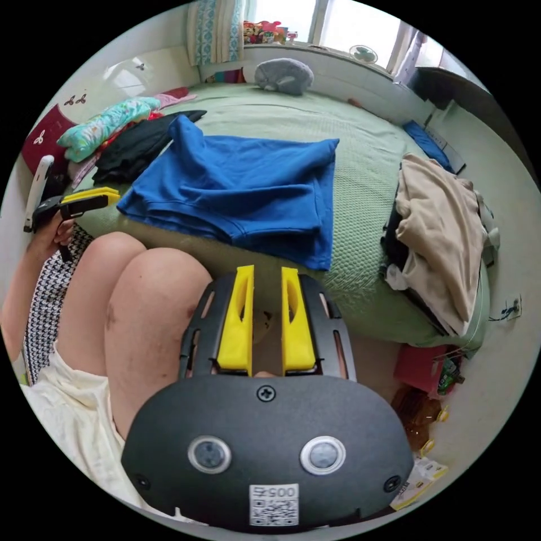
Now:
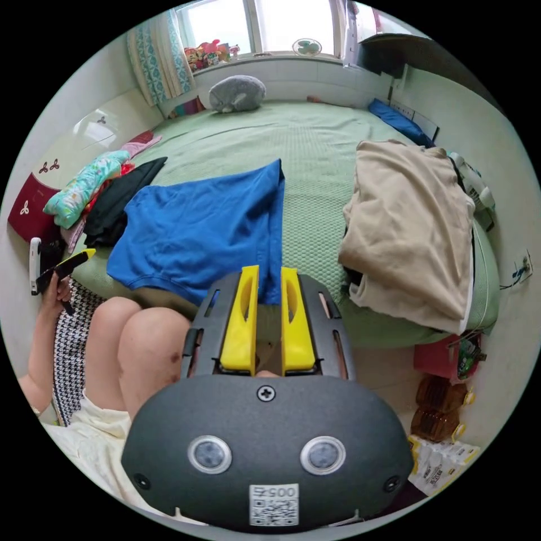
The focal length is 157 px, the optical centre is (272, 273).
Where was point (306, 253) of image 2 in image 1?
[353, 229]
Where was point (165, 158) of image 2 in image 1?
[204, 112]
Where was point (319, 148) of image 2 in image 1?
[364, 146]
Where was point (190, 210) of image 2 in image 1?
[233, 160]
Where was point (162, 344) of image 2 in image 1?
[179, 290]
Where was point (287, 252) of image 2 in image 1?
[336, 223]
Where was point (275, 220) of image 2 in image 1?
[326, 192]
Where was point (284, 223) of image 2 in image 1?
[334, 197]
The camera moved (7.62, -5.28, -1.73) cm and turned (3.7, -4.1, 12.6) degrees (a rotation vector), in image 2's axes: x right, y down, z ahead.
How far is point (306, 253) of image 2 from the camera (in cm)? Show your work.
In image 1: (353, 229)
Lens distortion: too large to triangulate
Depth ≈ 23.8 cm
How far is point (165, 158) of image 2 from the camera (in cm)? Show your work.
In image 1: (204, 112)
Lens distortion: too large to triangulate
Depth ≈ 41.9 cm
